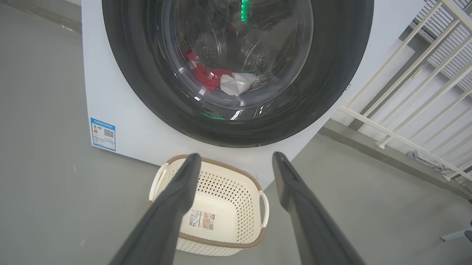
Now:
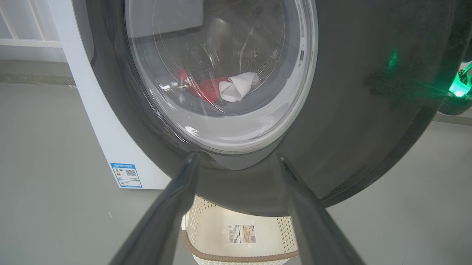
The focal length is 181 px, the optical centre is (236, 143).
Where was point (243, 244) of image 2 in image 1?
[201, 229]
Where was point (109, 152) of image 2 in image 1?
[96, 108]
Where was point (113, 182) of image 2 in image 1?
[87, 138]
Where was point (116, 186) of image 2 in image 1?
[89, 143]
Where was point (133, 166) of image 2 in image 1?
[113, 128]
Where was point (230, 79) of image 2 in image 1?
[233, 75]
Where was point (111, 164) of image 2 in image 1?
[91, 119]
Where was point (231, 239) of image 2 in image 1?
[190, 222]
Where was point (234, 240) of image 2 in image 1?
[193, 224]
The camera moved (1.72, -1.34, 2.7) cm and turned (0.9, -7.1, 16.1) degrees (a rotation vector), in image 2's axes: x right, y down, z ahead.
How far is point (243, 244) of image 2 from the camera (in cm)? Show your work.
Same point in image 1: (201, 229)
Lens distortion: small
Without the rotation = (201, 229) rotated by (-0.9, 7.1, -16.1) degrees = (249, 235)
Shift in y = 235 − 244 = -9 px, too small to triangulate
Depth by eye ≈ 52.5 cm
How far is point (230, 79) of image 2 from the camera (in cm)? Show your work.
Same point in image 1: (233, 75)
Lens distortion: small
Without the rotation = (233, 75) rotated by (-0.9, 7.1, -16.1) degrees = (237, 79)
Shift in x = 237 − 230 = 7 px, too small to triangulate
Depth by eye ≈ 48.6 cm
